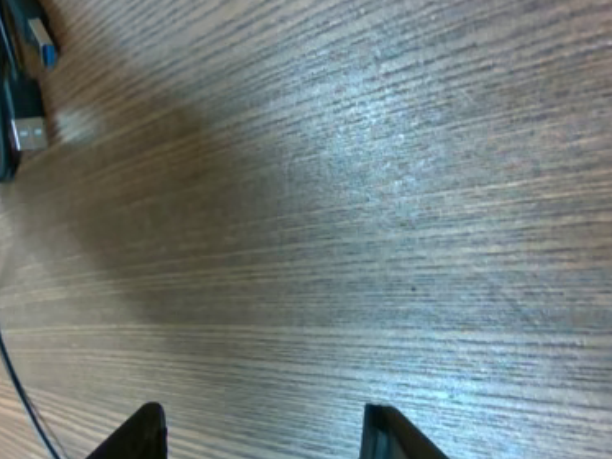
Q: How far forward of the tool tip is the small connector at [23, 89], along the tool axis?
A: Roughly 15.0 cm.
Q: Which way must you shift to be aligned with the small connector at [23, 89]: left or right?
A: It's left for the small connector at [23, 89].
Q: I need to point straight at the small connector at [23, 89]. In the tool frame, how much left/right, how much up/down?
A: The gripper should go 10.3 cm to the left and 3.5 cm up.
